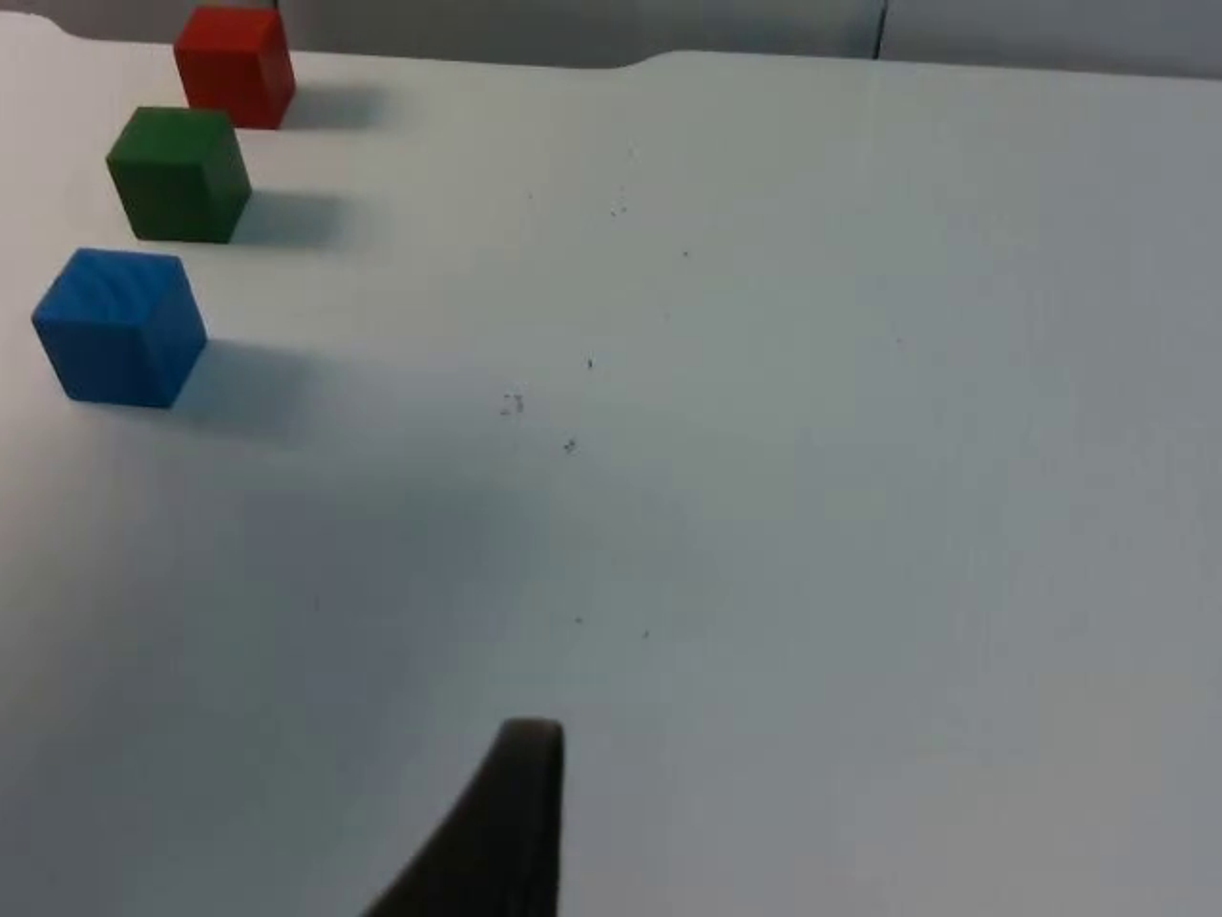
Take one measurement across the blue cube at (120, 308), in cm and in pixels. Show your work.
Actual size ≈ 6.7 cm
Opposite edges: (113, 401), (125, 253)
Apparent size = sqrt((125 - 113)^2 + (401 - 253)^2) = 148 px
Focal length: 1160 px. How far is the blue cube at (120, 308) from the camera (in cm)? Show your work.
Distance = focal length * actual size / apparent size = 1160 * 6.7 / 148 = 52.5 cm
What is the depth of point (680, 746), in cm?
42.5
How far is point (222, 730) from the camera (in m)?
0.43
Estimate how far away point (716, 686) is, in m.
0.44
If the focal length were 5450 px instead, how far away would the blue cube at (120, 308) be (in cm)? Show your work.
Distance = focal length * actual size / apparent size = 5450 * 6.7 / 148 = 246.7 cm
